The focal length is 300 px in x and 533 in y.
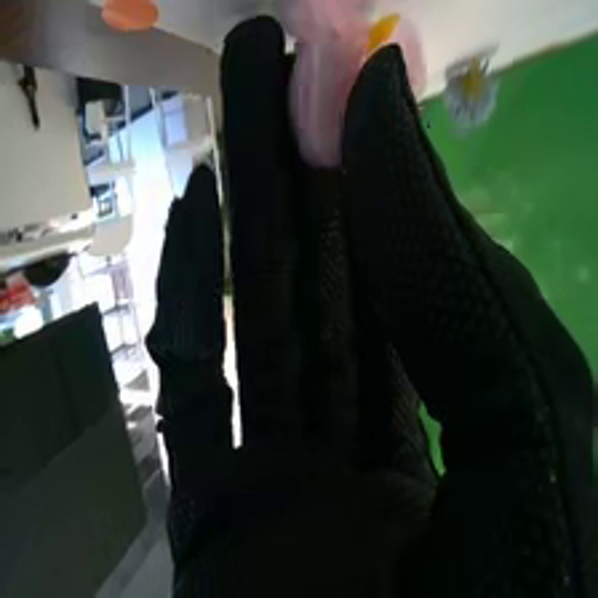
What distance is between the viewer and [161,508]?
3339 millimetres

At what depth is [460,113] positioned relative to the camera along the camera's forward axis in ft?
0.73

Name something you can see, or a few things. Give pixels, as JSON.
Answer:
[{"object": "pale pink flower", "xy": [319, 108]}]
